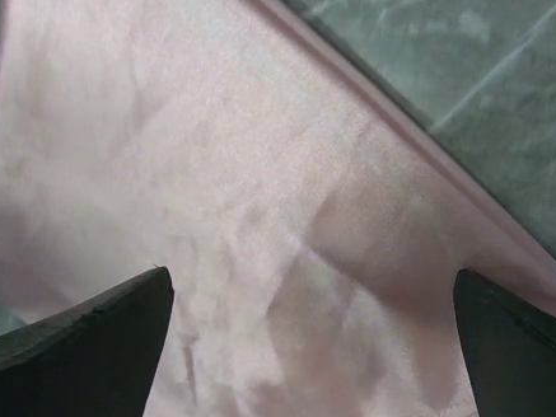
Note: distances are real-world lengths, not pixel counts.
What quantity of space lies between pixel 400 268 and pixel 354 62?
0.07m

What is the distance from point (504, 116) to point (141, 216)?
6.27 inches

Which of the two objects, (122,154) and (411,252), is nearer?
(411,252)

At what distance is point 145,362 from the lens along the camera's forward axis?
134mm

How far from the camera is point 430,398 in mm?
170

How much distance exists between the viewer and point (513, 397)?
9.8 cm

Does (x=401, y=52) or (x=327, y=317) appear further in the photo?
(x=327, y=317)

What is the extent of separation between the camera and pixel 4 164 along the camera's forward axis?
0.28 meters

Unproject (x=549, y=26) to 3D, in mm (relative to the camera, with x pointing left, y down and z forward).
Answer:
(-63, -43, 111)

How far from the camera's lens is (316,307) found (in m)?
0.19

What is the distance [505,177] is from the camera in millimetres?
129

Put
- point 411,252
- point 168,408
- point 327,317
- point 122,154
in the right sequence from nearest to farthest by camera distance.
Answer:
point 411,252
point 327,317
point 122,154
point 168,408

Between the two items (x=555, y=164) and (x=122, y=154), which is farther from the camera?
(x=122, y=154)

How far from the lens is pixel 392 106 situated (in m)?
0.14

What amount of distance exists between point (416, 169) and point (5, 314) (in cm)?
32.3

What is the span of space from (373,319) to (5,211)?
0.23 metres

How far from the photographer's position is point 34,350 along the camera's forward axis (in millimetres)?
91

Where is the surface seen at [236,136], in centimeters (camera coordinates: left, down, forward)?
(1.4, -2.5, 17.9)

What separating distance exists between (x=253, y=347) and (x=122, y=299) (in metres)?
0.10

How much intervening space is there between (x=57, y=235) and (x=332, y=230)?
0.17 m

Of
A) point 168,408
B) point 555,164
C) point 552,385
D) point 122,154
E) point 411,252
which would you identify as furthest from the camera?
point 168,408

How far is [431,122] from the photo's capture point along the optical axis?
13.5 centimetres

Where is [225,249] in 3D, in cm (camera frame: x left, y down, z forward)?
(2.1, 1.7, 20.3)
